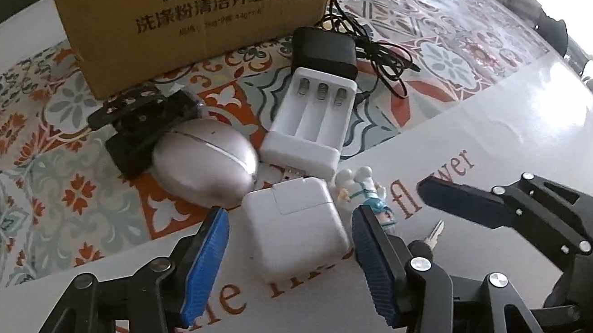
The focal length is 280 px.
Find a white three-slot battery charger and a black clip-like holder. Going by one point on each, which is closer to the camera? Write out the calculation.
White three-slot battery charger: at (312, 123), depth ≈ 18.1 cm
Black clip-like holder: at (136, 123), depth ≈ 14.7 cm
Depths: 14.7 < 18.1
Closer to the camera: black clip-like holder
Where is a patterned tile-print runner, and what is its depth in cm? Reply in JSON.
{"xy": [452, 24], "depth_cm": 34.5}
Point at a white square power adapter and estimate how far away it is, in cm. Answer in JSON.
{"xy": [296, 228], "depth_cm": 12.1}
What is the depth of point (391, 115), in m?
0.21
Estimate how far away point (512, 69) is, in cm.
29.9
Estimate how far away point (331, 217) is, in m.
0.12
